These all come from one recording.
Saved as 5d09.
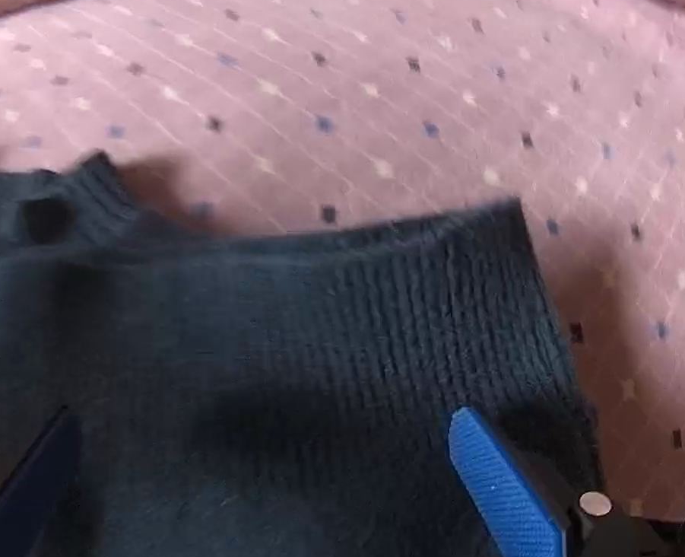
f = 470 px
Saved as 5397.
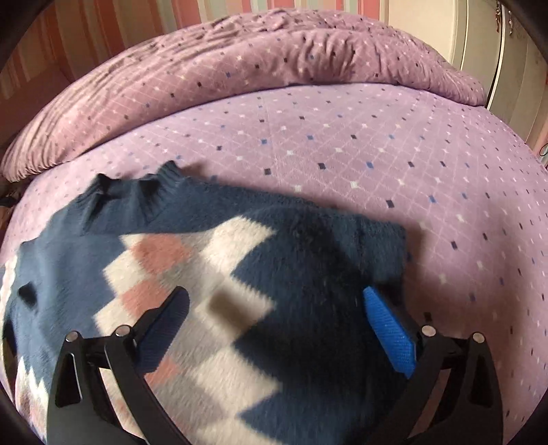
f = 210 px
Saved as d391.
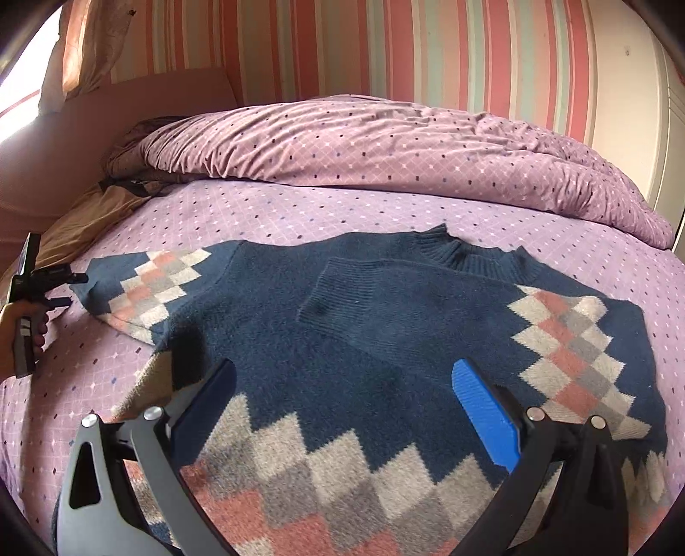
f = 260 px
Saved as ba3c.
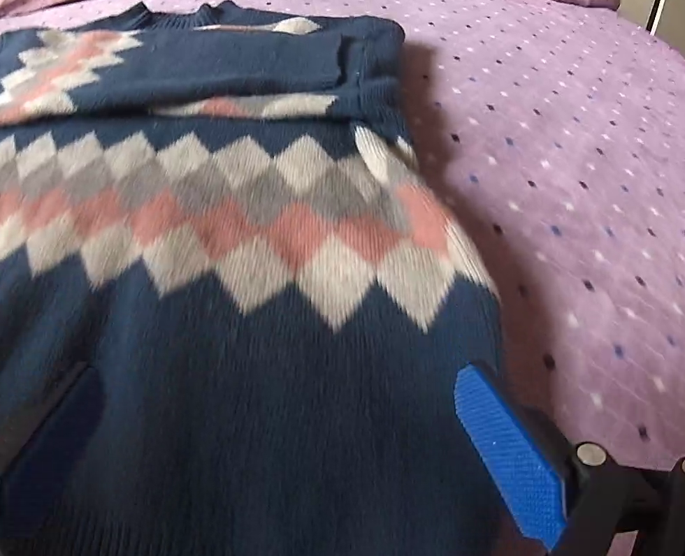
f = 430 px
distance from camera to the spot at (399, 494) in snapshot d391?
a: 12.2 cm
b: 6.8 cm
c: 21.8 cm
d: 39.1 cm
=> a
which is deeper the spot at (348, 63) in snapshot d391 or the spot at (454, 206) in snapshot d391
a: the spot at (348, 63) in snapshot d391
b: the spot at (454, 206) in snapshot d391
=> a
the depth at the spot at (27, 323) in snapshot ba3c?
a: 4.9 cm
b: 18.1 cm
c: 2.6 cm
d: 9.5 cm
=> b
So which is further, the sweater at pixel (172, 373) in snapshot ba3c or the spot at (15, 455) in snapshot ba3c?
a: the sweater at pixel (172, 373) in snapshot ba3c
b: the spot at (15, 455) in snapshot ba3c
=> a
